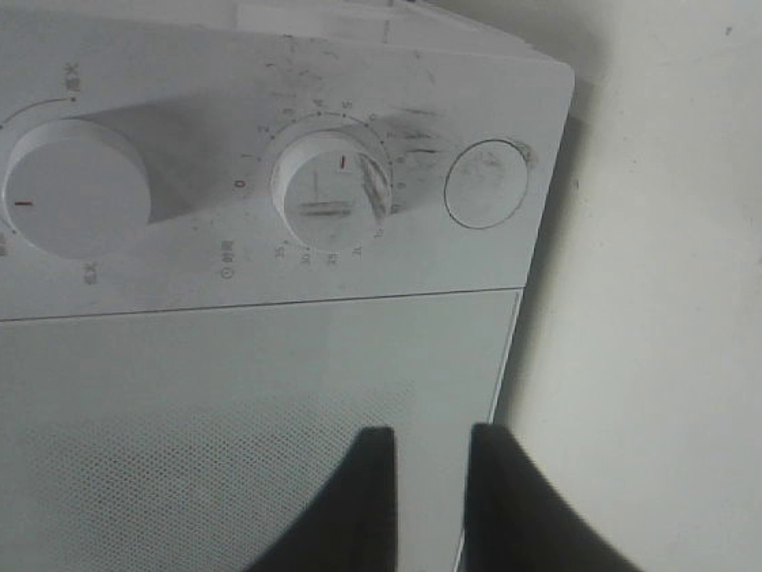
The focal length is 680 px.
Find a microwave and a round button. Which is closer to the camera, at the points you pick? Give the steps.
Microwave: at (269, 209), depth ≈ 22.6 cm
Round button: at (486, 182), depth ≈ 25.4 cm
Compare the depths: 22.6 < 25.4
Closer: microwave
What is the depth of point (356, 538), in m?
0.081
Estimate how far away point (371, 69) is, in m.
0.217
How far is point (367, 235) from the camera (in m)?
0.227
